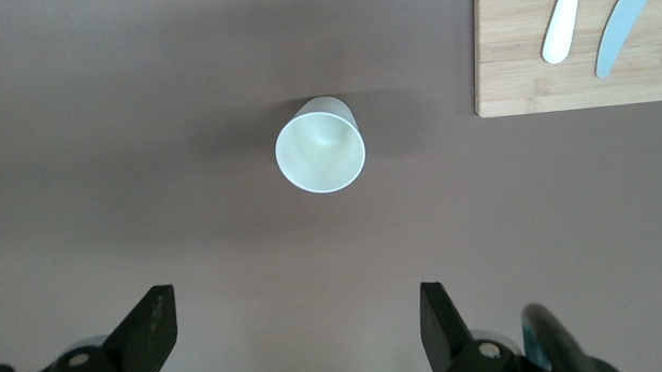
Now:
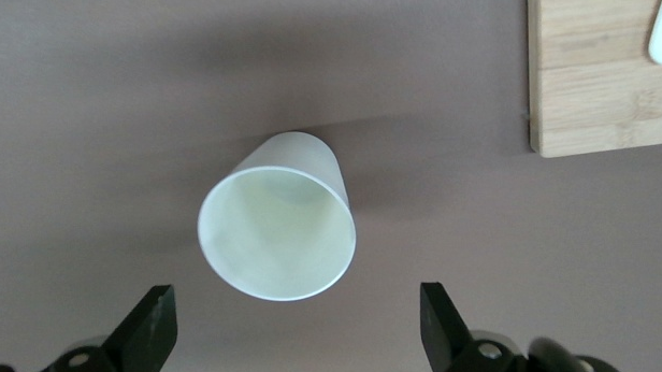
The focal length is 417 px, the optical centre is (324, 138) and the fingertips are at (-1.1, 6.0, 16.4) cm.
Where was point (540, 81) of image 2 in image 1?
[479, 69]
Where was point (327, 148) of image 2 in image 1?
[348, 108]
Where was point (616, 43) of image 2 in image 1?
[524, 48]
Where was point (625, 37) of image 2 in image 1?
[530, 45]
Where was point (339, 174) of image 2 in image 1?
[356, 123]
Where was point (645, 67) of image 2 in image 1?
[542, 63]
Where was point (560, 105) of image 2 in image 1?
[491, 85]
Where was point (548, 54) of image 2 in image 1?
[484, 53]
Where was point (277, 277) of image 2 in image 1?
[315, 181]
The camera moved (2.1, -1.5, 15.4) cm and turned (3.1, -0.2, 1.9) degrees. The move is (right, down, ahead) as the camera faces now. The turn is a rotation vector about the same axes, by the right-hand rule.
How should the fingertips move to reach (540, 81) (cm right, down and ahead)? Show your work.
Same point in image 1: (479, 69)
Lens distortion: small
Corrected for the turn = (479, 69) rotated by (-3.1, 0.2, -1.9) degrees = (477, 87)
Disparity in x = 477 − 540 = -63 px
Pixels from centre = 477 − 324 = 153 px
Depth = (focal length × move right − pixels from centre × move ahead) / disparity = (417 × 2.1 − 153 × 15.4) / (-63) = (875.7 − 2356.2) / (-63) = -1480.5 / (-63) = 23.5 cm
Right of the camera = (x − centre x) × depth / focal length = (540 − 324) × 23.5 / 417 = 12.2 cm
Down from the camera = (y − centre y) × depth / focal length = (81 − 138) × 23.5 / 417 = -3.2 cm
Offset = (right, down, depth) − fingertips = (12.2, -3.2, 23.5) − (-1.1, 6.0, 16.4) = (13.3, -9.2, 7.1) cm
Between the fingers? no
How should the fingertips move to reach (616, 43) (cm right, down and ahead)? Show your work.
Same point in image 1: (524, 48)
Lens distortion: small
Corrected for the turn = (524, 48) rotated by (-3.1, 0.2, -1.9) degrees = (521, 65)
Disparity in x = 521 − 616 = -95 px
Pixels from centre = 521 − 324 = 197 px
Depth = (focal length × move right − pixels from centre × move ahead) / disparity = (417 × 2.1 − 197 × 15.4) / (-95) = (875.7 − 3033.8) / (-95) = -2158.1 / (-95) = 22.7 cm
Right of the camera ≈ 16.1 cm
Down from the camera ≈ -5.2 cm
Offset = (right, down, depth) − fingertips = (16.1, -5.2, 22.7) − (-1.1, 6.0, 16.4) = (17.2, -11.2, 6.3) cm
Between the fingers? no
